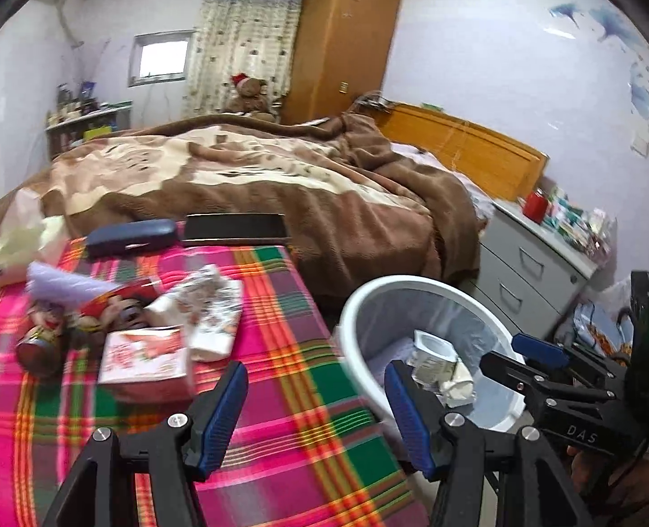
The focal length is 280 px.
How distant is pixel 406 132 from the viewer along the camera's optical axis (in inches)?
60.84

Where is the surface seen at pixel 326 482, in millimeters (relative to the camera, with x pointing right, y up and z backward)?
(3, -148, -146)

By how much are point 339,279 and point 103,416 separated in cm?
56.5

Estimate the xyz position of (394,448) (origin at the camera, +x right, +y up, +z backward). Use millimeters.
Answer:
(61, -153, -190)

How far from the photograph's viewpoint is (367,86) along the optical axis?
180.6 centimetres

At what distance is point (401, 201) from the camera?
32.36 inches

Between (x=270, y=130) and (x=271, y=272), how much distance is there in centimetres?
132.0

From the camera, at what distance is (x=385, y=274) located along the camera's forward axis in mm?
727

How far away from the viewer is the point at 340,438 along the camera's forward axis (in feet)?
0.581

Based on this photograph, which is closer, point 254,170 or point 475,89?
point 254,170

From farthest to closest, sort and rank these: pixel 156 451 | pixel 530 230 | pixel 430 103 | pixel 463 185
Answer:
1. pixel 430 103
2. pixel 463 185
3. pixel 530 230
4. pixel 156 451

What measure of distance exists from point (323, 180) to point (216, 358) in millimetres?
642

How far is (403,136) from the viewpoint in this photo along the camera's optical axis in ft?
5.175

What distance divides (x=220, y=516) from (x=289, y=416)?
0.096m

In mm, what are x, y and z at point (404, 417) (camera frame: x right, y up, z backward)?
(28, -52, -81)

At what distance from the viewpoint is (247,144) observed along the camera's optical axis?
42.70 inches

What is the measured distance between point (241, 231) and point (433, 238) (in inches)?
22.91

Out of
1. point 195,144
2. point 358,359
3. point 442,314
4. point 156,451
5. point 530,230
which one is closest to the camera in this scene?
point 156,451

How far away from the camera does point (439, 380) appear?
0.322 m

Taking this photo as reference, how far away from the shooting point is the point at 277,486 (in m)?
0.137

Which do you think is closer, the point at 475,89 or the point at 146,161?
the point at 146,161

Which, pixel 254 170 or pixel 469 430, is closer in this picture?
pixel 469 430

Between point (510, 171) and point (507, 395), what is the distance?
1.111 meters
